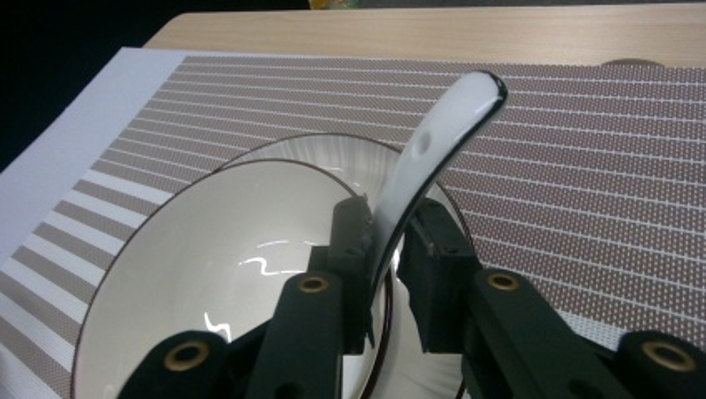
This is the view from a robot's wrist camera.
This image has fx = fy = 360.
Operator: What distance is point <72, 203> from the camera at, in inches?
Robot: Around 12 in
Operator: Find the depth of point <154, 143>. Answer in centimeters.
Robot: Around 32 cm
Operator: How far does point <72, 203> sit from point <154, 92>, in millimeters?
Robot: Around 134 mm
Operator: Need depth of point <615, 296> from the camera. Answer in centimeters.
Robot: Around 15 cm
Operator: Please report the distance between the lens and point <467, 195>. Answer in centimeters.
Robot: Around 20 cm
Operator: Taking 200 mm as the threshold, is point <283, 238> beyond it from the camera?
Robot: No
